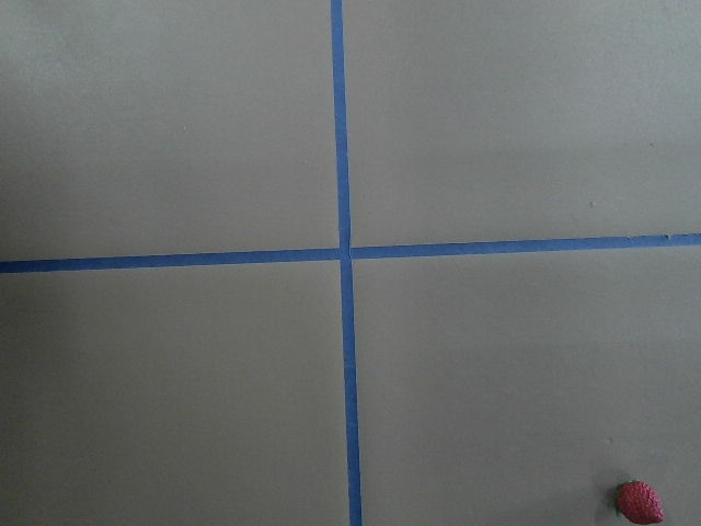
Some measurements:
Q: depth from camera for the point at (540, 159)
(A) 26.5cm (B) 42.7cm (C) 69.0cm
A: B
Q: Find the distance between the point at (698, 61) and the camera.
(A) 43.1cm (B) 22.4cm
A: A
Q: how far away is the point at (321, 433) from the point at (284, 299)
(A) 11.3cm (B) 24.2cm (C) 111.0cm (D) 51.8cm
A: A
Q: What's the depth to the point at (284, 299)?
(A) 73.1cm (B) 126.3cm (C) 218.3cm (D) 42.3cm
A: D
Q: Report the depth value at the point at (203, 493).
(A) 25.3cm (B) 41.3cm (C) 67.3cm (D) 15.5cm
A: B
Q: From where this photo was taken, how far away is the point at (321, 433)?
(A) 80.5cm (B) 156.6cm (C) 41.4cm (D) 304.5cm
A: C
